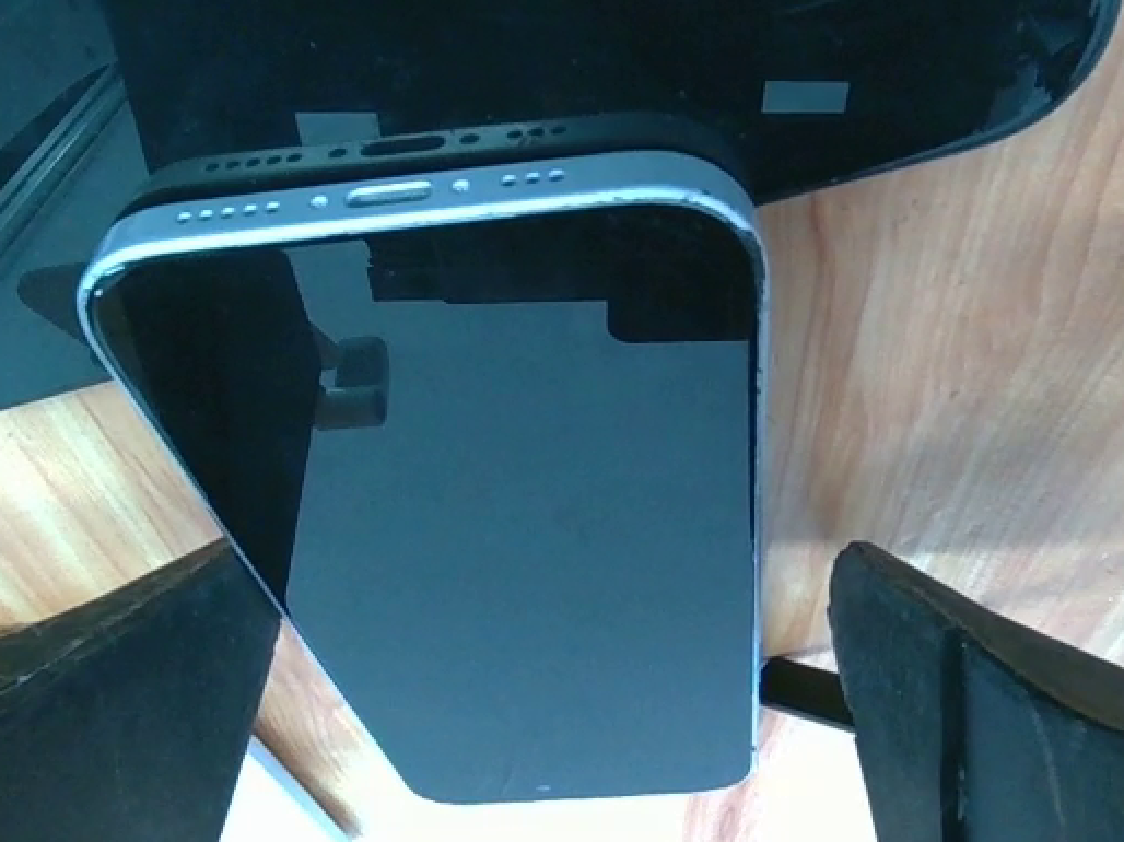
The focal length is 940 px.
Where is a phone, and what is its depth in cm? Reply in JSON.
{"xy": [431, 357], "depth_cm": 10.2}
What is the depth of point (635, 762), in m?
0.18
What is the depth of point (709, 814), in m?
0.23
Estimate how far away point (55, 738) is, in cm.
8.7
